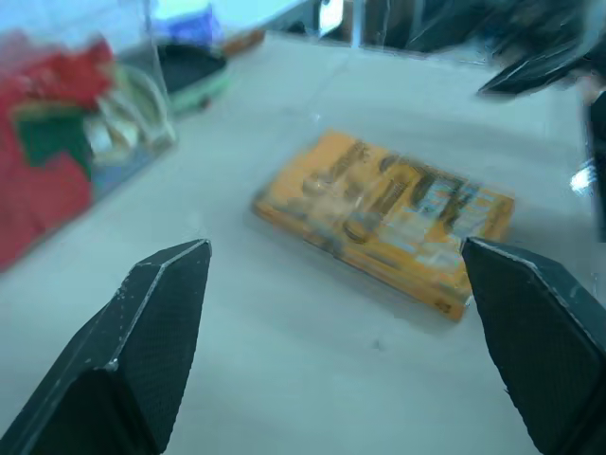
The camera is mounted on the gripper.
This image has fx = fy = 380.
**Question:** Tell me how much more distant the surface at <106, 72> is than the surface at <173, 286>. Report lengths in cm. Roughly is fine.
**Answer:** 30 cm

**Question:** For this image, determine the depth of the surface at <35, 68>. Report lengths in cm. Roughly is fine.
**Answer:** 31 cm

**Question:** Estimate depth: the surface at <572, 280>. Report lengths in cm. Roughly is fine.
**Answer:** 7 cm

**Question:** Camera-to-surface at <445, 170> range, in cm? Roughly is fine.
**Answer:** 44 cm

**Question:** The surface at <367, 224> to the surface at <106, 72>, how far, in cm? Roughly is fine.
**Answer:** 30 cm

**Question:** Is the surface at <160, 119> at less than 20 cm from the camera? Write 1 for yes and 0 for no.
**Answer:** 0

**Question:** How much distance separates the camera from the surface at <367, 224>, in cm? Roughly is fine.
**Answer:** 34 cm

